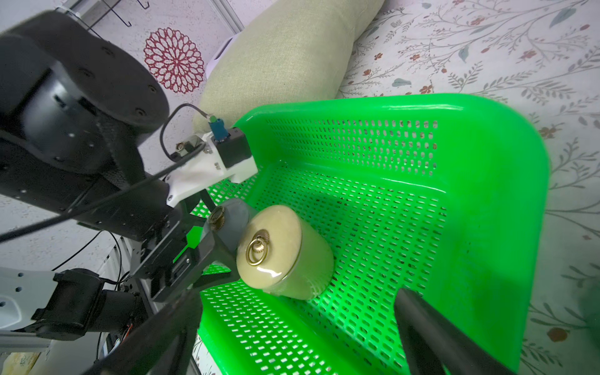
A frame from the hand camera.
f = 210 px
I need to move sideways to line up with the beige canister, and the move is thirteen millimetres left.
The straight-line distance between the gripper tips and the green basket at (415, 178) is two hundred eleven millimetres.
